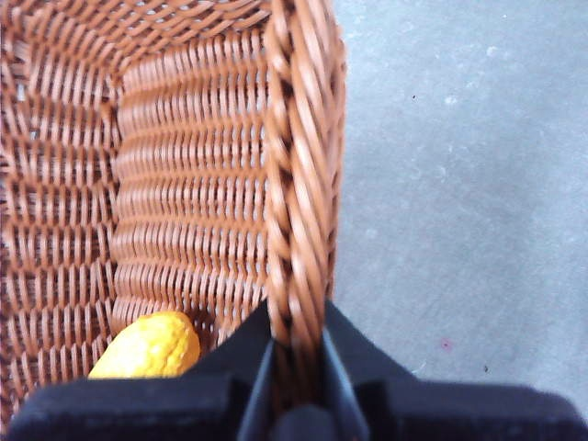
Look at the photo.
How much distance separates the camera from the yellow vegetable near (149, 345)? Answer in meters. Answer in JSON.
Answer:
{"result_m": 0.167}
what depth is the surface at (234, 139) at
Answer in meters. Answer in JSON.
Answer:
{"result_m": 0.184}
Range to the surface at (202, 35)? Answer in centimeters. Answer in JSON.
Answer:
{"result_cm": 18.5}
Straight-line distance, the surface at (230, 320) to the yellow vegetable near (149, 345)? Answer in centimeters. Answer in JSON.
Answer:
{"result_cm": 3.3}
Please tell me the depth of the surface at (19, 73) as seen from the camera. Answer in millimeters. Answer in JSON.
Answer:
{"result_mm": 197}
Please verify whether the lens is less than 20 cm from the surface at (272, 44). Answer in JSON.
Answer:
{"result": true}
